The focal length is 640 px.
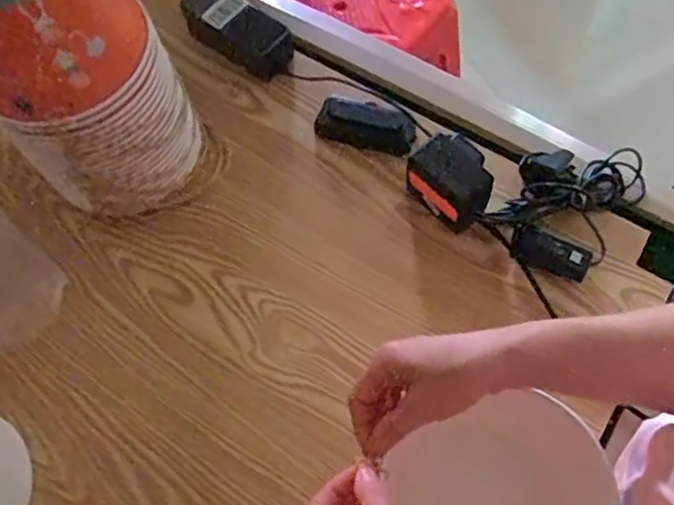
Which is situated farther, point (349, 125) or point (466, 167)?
point (349, 125)

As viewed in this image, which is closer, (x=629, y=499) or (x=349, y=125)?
(x=629, y=499)

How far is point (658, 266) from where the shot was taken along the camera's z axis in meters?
0.663

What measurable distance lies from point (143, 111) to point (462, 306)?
0.356 metres

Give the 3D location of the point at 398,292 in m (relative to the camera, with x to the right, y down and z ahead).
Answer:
(0.063, 0.040, 0.650)

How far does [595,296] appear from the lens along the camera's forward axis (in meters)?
0.620

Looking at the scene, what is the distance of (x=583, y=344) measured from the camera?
403mm

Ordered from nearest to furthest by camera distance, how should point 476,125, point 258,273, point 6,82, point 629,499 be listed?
point 629,499, point 6,82, point 258,273, point 476,125

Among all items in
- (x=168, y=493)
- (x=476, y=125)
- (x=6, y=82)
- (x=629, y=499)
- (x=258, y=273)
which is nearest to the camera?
(x=629, y=499)

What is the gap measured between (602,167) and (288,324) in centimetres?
37.2

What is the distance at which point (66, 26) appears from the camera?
0.490 meters

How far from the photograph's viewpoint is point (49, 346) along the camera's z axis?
2.081ft

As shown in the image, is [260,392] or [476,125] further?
[476,125]

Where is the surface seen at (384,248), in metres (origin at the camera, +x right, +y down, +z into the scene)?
(0.049, -0.005, 0.668)

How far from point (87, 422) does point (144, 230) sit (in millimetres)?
200

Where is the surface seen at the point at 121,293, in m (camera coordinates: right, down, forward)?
(-0.216, 0.042, 0.658)

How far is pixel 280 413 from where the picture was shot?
0.600m

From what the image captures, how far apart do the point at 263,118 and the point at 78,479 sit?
0.414 meters

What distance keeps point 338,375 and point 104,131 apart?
1.000 feet

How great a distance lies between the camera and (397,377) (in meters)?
0.429

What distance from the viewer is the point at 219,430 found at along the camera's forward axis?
1.955 feet

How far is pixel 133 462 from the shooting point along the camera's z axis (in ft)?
1.937

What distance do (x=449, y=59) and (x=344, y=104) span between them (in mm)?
433
